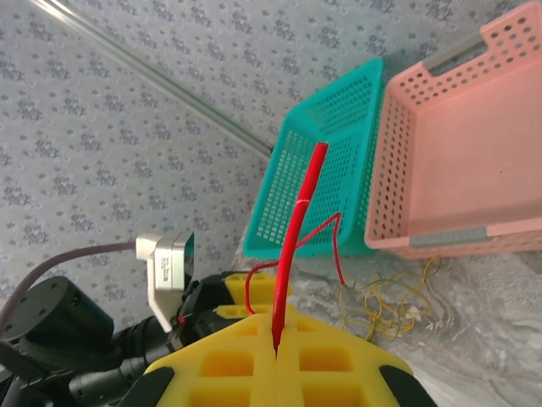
Tell me the distance from the viewpoint to the spot at pixel (202,323). Use a full sentence. -> Looking through the camera, the spot at pixel (202,323) is about 0.251 meters away.
Could you check which is nearer to the camera, the spot at pixel (466,89) or the spot at pixel (255,194)? Use a full sentence. -> Of the spot at pixel (466,89) and the spot at pixel (255,194), the lower depth value goes to the spot at pixel (466,89).
Estimate the distance from the camera to the spot at pixel (8,121). Use a full sentence. -> In camera coordinates, the spot at pixel (8,121) has a depth of 0.677 meters.
